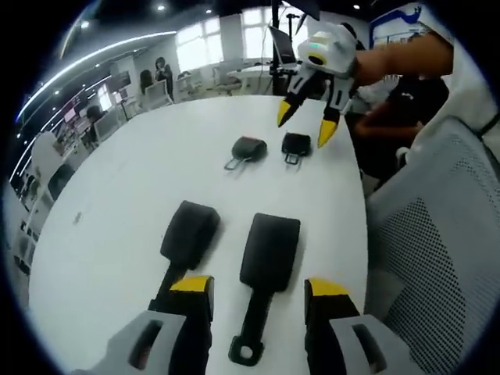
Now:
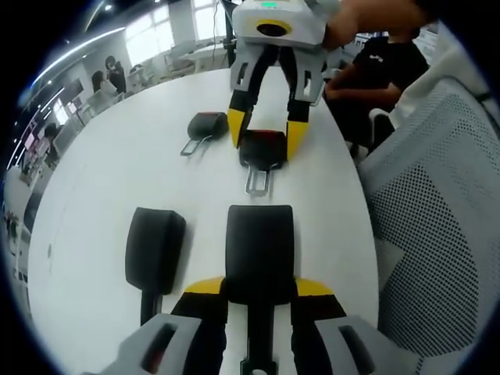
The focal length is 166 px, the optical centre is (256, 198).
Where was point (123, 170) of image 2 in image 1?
[171, 169]
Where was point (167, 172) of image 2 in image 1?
[210, 179]
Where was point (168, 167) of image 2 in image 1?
[212, 175]
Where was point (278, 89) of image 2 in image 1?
[312, 122]
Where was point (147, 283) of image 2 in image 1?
[177, 258]
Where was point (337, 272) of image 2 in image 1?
[331, 279]
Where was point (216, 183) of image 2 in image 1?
[249, 195]
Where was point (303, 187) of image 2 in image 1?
[317, 209]
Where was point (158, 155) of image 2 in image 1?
[204, 163]
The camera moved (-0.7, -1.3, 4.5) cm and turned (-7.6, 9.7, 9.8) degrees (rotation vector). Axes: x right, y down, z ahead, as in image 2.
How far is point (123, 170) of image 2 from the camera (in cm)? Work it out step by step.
Same point in image 1: (171, 169)
Lens distortion: too large to triangulate
Estimated depth ≈ 19.7 cm
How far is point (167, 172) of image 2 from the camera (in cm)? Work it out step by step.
Same point in image 1: (210, 179)
Lens distortion: too large to triangulate
Estimated depth ≈ 18.8 cm
